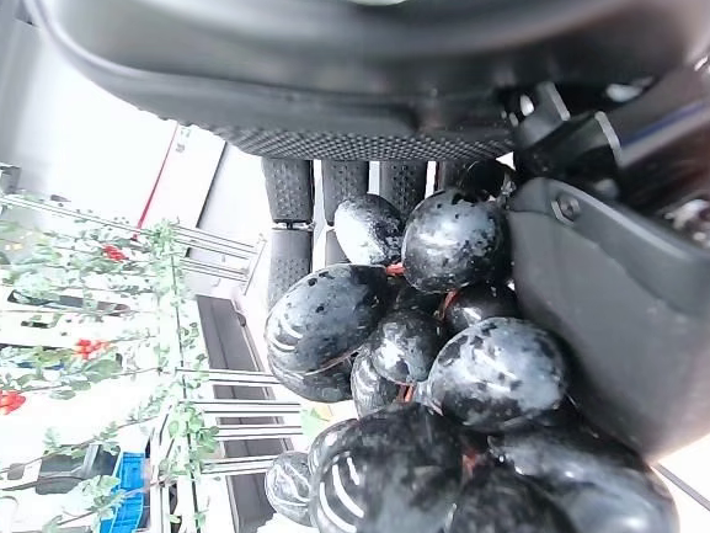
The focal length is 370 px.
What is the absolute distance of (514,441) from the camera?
0.064m

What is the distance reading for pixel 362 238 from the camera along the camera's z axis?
106 mm

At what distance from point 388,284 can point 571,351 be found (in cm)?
3.8

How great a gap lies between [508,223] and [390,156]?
0.090 feet

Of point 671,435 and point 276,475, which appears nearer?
point 671,435

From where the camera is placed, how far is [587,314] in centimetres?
6.1

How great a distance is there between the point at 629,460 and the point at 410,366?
39 millimetres

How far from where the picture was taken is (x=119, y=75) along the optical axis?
0.204 feet

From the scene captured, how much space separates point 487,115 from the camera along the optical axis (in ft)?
0.201

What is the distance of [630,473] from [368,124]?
72mm

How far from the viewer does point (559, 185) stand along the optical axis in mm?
59

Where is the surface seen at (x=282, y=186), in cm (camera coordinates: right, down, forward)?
(-2.3, -2.5, 11.9)

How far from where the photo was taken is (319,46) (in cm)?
5.5

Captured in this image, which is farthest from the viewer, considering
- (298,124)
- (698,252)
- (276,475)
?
(276,475)

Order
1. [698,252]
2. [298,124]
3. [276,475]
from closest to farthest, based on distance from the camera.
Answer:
[698,252], [298,124], [276,475]

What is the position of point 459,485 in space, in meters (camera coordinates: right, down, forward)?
(0.017, 0.036, 0.060)

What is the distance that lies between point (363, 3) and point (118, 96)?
4.6 centimetres

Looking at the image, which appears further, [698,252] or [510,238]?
[510,238]

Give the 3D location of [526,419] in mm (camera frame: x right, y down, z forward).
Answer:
(29, 26, 63)

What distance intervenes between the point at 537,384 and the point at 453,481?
21 millimetres

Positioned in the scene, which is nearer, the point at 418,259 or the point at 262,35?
the point at 262,35

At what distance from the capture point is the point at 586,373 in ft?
0.211

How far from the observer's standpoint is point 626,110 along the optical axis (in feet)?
0.177
